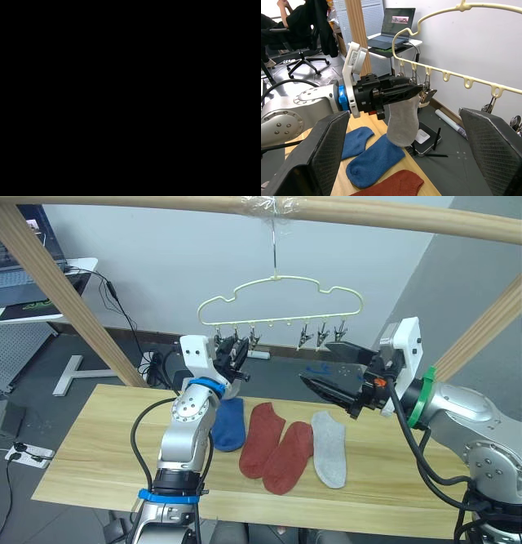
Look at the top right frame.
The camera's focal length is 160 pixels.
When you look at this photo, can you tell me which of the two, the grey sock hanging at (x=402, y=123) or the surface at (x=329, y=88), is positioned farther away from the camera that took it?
the grey sock hanging at (x=402, y=123)
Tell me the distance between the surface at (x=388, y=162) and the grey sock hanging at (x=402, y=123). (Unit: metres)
0.100 metres
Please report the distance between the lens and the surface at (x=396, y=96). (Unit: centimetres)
25.3 centimetres
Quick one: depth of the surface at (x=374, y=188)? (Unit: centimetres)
33.8 centimetres
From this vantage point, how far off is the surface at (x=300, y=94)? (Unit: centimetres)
24.0 centimetres
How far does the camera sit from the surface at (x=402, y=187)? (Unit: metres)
0.334 metres
